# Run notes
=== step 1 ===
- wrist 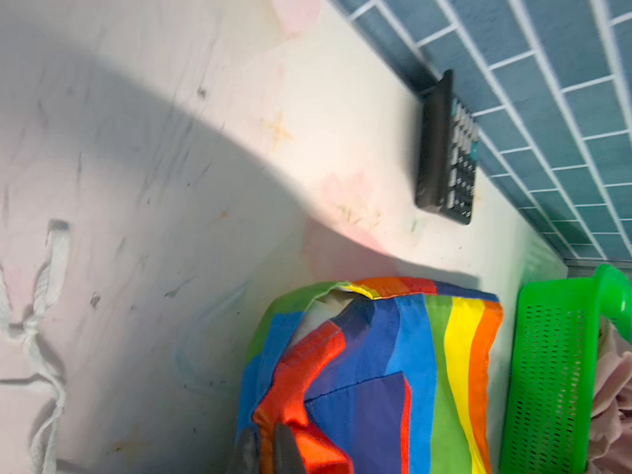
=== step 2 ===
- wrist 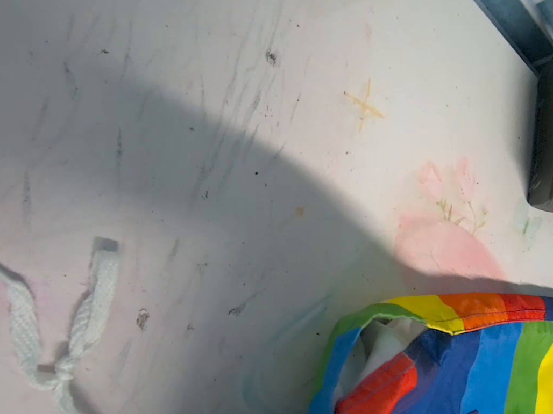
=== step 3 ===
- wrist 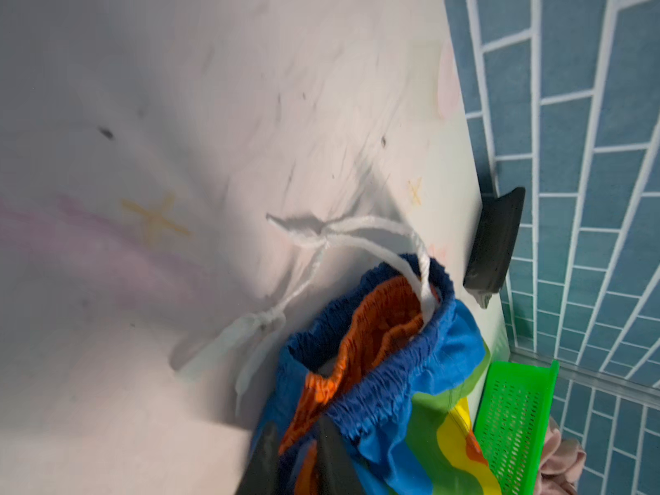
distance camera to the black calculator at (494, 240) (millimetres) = 355
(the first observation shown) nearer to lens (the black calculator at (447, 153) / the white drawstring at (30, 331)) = white drawstring
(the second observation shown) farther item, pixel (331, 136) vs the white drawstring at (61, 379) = pixel (331, 136)
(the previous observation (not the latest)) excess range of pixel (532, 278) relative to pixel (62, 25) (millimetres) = 138
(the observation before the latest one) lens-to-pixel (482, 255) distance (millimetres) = 271
